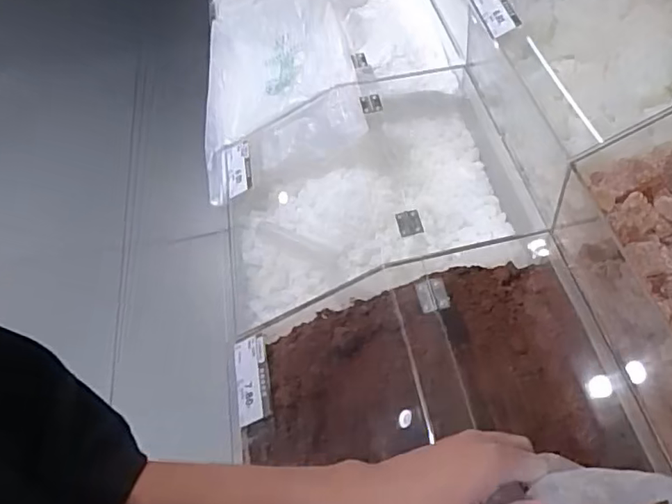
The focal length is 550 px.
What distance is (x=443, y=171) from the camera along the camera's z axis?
32.62 inches

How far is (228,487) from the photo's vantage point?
0.383 meters

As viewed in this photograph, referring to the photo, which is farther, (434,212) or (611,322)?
(434,212)

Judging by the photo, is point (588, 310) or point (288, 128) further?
point (288, 128)

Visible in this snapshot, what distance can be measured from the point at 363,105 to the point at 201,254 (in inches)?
63.01

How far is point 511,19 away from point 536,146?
178 millimetres

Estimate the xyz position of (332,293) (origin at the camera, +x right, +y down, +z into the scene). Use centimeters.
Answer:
(0.0, 4.8, 68.2)

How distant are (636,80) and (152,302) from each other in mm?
2218

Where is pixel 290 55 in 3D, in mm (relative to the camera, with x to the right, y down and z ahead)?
(-68, -314, 889)

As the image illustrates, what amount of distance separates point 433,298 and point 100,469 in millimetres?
334

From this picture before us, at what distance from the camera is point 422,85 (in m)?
0.837

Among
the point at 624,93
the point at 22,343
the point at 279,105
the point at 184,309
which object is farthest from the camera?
the point at 184,309

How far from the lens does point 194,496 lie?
0.380m

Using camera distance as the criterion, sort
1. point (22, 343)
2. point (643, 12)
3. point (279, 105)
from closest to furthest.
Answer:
point (22, 343) < point (643, 12) < point (279, 105)

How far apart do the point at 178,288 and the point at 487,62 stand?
1874 mm

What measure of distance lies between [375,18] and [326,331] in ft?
2.158

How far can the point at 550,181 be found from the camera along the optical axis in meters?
0.618

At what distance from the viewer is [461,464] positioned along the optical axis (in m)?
0.379

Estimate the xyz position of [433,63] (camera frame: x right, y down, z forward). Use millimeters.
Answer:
(160, -308, 869)

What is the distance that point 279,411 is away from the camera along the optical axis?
2.118ft

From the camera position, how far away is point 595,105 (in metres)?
0.580

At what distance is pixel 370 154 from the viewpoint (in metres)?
0.825
